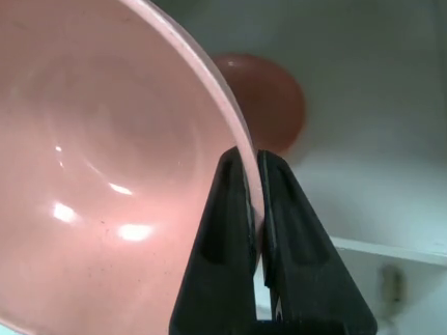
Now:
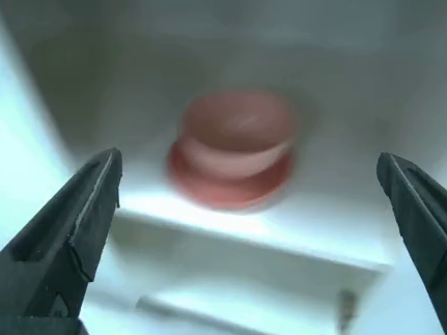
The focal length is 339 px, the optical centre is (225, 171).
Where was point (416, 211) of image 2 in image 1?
on the gripper
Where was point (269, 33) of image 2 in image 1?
out of view
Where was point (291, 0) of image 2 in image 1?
out of view
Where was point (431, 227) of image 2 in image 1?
on the gripper
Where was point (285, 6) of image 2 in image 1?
out of view
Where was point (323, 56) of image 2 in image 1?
out of view
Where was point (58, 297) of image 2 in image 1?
on the gripper
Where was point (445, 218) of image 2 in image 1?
on the gripper
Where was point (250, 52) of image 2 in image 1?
out of view
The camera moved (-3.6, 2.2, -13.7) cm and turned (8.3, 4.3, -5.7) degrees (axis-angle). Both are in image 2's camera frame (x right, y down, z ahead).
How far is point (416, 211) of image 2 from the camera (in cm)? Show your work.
In image 1: it moves with the camera, so can't triangulate
Depth by eye ~ 9.6 cm
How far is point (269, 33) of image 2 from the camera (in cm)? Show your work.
In image 1: out of view, so can't triangulate
Depth by eye ~ 73.9 cm
